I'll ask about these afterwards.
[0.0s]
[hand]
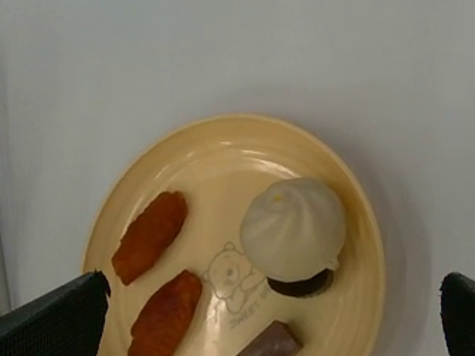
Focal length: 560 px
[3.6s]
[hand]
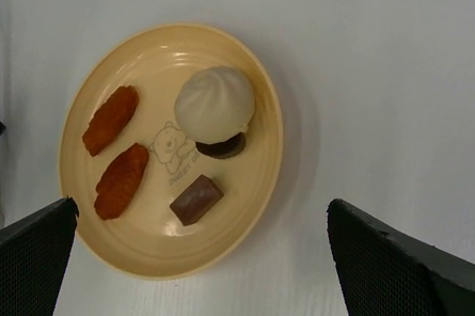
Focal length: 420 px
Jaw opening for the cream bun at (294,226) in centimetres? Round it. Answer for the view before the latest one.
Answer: 6 centimetres.
